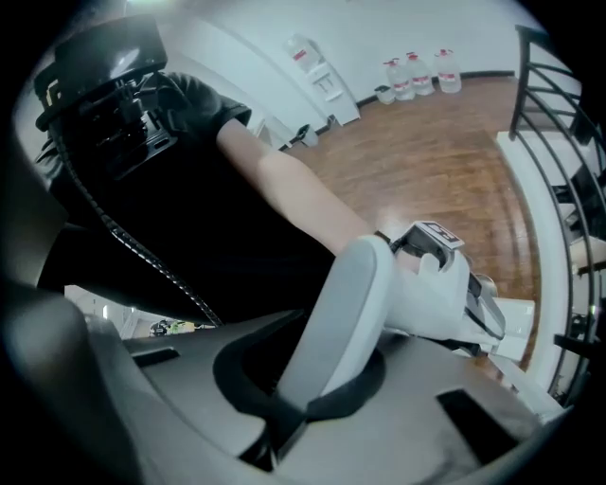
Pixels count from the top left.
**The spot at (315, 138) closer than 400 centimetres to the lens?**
yes

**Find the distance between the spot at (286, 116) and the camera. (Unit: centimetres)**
The camera is 180.9 centimetres from the spot at (286, 116).

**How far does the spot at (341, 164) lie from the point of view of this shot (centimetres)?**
The camera is 152.0 centimetres from the spot at (341, 164).

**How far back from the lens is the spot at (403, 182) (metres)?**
Maybe 1.001 metres.

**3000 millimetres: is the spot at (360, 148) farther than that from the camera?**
no

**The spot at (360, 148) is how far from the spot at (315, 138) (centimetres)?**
My estimate is 86.1 centimetres.

